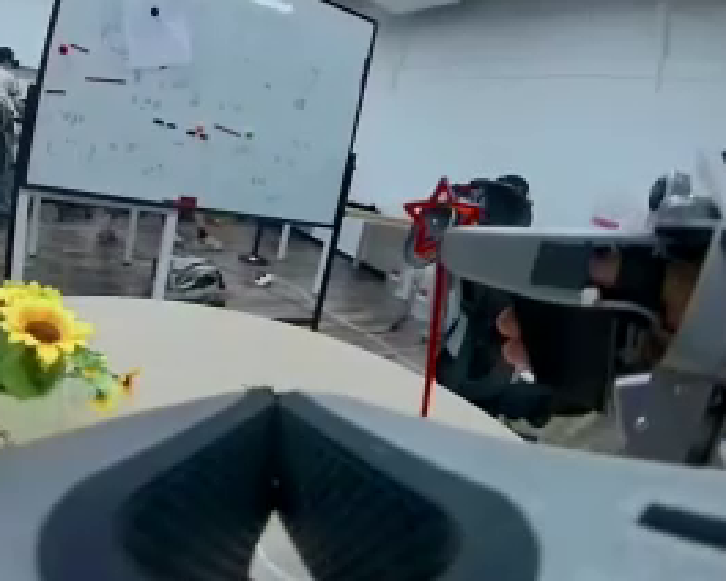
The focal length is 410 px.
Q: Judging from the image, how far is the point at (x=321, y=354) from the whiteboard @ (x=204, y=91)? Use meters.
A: The distance is about 0.951 m.
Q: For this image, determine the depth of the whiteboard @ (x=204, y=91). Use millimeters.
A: About 1169 mm from the camera.
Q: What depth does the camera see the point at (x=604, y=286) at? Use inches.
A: 6.8 in from the camera.
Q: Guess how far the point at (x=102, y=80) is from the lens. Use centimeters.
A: It's about 96.9 cm away.
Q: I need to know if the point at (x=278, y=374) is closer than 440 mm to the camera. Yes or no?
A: no
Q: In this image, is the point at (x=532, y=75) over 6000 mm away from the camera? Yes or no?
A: no
